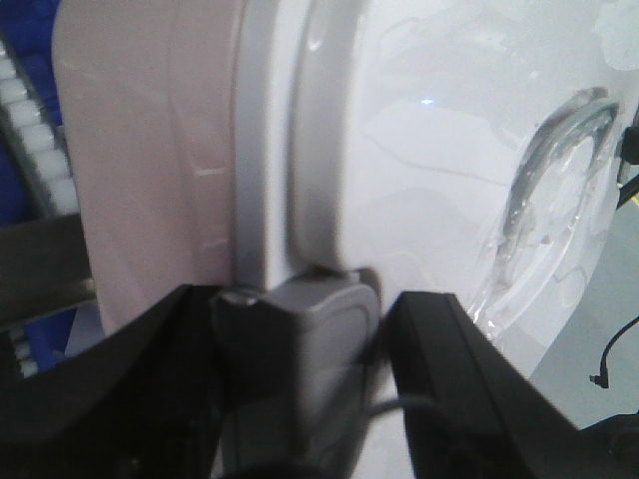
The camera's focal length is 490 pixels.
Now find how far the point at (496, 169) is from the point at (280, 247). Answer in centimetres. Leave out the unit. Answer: 8.5
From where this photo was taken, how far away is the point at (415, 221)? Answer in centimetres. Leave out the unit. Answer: 11.5
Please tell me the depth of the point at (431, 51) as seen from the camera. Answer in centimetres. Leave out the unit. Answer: 10.0
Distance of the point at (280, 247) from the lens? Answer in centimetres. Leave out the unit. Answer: 9.5
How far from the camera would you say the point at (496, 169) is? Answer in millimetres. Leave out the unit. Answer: 148
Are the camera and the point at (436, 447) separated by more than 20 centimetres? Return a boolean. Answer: false
